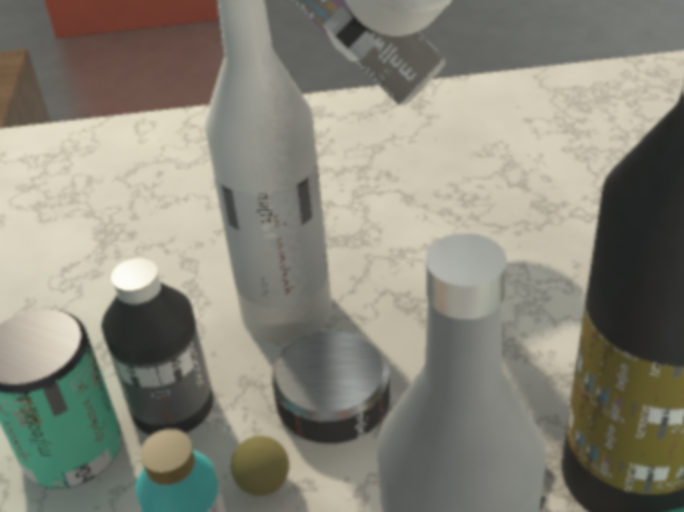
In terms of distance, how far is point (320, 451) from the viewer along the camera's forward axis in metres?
0.653

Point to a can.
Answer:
(49, 397)

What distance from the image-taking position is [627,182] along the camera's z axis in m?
0.459

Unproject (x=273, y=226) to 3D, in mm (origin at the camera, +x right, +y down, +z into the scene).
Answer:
(-49, -21, 655)

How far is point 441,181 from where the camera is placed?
2.888 ft

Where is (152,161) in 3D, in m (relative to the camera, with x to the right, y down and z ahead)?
(-0.193, -0.097, 0.938)

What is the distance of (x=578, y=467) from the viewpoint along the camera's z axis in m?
0.591

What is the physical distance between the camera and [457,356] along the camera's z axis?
0.361 metres

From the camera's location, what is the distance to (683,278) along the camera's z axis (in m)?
0.451

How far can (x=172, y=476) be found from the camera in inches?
20.78

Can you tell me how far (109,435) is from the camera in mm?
641
